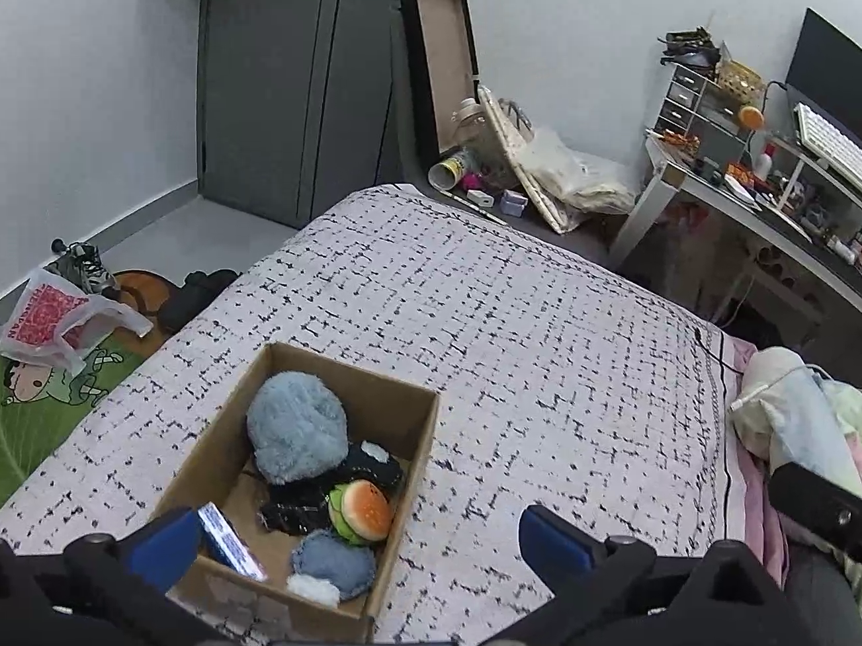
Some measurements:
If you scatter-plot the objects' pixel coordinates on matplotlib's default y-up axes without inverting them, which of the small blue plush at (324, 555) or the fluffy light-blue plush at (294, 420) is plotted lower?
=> The fluffy light-blue plush.
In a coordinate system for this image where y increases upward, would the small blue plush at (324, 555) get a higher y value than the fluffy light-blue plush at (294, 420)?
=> No.
